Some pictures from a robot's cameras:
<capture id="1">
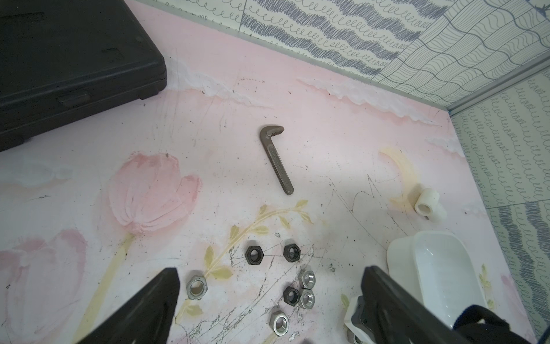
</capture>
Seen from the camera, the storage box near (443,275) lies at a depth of 448 mm.
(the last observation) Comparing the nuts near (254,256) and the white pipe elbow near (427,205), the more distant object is the white pipe elbow.
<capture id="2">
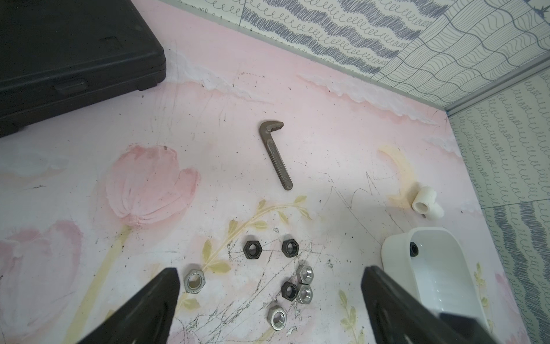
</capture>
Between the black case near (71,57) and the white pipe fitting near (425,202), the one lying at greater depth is the white pipe fitting.
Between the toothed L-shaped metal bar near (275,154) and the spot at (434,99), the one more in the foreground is the toothed L-shaped metal bar near (275,154).
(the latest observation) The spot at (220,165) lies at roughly 342 mm from the camera.
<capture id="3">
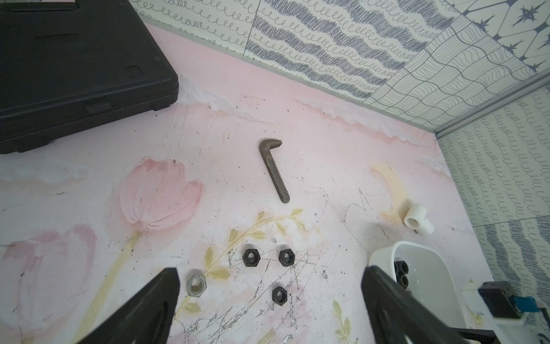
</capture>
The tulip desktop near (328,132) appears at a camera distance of 546 mm.
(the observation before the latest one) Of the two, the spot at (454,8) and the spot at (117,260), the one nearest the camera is the spot at (117,260).
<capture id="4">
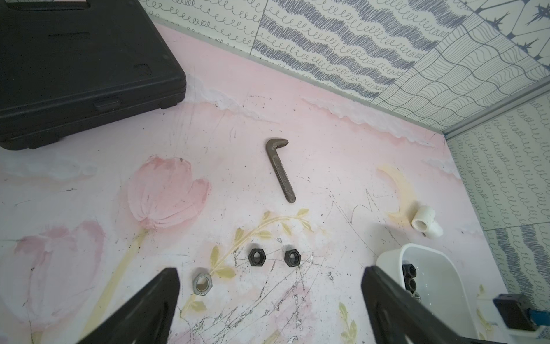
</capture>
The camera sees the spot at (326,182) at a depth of 459 mm.
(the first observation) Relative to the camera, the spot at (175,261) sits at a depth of 278 mm.
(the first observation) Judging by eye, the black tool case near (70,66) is 241 mm from the camera.
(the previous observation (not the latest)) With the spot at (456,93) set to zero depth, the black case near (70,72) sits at -401 mm.
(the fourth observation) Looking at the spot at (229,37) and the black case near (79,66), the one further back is the spot at (229,37).
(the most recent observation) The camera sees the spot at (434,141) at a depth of 744 mm.
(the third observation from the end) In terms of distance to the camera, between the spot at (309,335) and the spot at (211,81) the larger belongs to the spot at (211,81).
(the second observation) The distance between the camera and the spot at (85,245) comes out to 242 mm.
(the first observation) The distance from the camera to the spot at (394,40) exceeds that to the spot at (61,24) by 272 mm.
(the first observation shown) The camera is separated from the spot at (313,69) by 534 mm.
